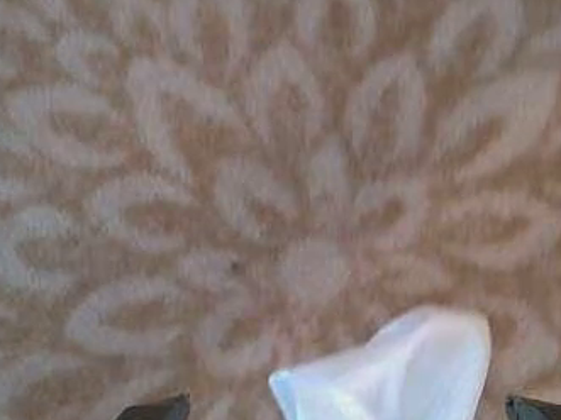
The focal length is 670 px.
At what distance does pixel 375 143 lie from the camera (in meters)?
0.307

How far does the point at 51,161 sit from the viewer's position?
1.051ft

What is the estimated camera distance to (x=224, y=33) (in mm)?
327

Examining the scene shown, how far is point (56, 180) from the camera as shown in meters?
0.318

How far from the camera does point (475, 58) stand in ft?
1.022

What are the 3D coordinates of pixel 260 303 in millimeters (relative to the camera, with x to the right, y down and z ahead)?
(-9, 42, 295)

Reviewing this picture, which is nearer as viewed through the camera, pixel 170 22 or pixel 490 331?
pixel 490 331

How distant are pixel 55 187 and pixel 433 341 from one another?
0.187 meters

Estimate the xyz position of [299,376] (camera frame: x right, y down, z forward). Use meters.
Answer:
(0.008, 0.071, 0.278)

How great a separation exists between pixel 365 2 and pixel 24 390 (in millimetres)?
239

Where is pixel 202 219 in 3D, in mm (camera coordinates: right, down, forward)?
(-35, 5, 307)

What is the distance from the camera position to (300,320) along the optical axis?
29.1 cm

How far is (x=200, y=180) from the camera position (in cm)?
31.1

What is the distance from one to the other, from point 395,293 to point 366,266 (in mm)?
18

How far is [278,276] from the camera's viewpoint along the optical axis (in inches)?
11.69

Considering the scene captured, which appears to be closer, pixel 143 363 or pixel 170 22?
pixel 143 363

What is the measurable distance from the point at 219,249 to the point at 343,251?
5.6cm

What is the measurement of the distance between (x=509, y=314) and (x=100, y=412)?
184 millimetres

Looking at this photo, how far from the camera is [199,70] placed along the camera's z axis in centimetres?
32.4

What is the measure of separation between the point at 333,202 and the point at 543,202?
9.4cm
